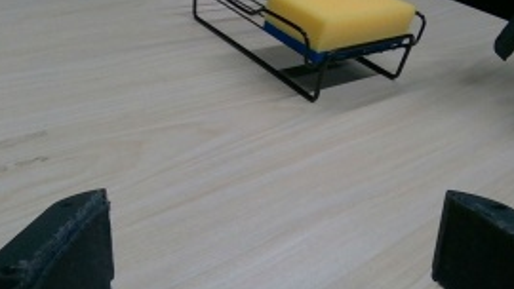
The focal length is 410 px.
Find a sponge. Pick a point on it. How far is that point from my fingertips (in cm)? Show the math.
Where the fingertips would meet: pixel (273, 213), depth ≈ 11.4 cm
Sponge: pixel (349, 14), depth ≈ 31.6 cm
Ahead = object depth - fingertip depth = 31.6 - 11.4 = 20.2 cm
Right of the fingertips ≈ 7.6 cm
Down from the fingertips ≈ -14.0 cm
Distance = √(ahead² + right² + down²) = √(20.2² + 7.6² + (-14.0)²) = 25.7 cm
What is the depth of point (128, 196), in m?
0.237
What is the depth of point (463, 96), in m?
0.382
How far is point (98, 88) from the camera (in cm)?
32.0
